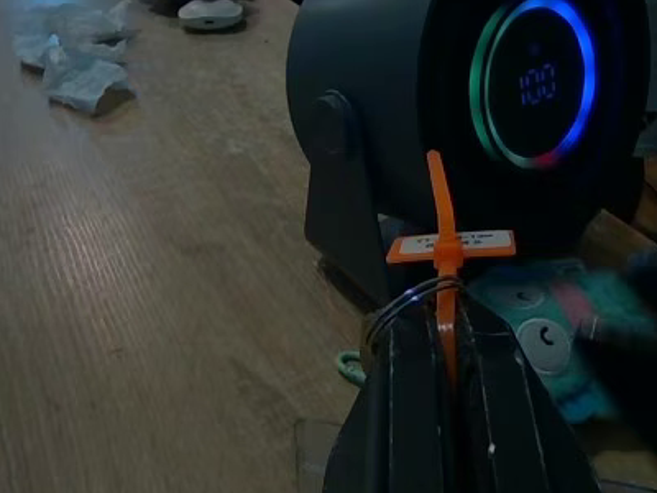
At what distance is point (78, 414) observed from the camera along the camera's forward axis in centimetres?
28.7

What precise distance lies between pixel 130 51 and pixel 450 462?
60.7cm

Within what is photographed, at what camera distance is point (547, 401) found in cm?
8.0

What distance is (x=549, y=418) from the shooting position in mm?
76

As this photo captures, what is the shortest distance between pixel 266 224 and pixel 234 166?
0.235 feet

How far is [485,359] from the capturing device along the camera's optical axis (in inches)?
3.31

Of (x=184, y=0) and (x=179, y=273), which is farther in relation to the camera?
(x=184, y=0)

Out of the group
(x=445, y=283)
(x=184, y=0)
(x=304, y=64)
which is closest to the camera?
(x=445, y=283)

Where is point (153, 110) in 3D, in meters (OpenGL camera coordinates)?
(-0.131, 0.103, -0.514)

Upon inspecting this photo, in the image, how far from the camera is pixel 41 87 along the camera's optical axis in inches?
21.94

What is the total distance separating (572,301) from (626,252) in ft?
0.360

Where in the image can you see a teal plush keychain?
(547, 337)

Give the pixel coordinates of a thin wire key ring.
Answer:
(411,296)

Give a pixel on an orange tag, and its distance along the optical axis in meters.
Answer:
(439, 240), 0.131 meters

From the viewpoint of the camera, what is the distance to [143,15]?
0.688 metres

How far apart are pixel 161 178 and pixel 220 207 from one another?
0.185 feet

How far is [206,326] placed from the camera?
0.326 metres

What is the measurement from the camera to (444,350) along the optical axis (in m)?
0.089

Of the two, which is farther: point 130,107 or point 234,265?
point 130,107

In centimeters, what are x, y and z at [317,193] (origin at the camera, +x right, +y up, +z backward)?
(-0.4, 2.5, -30.9)
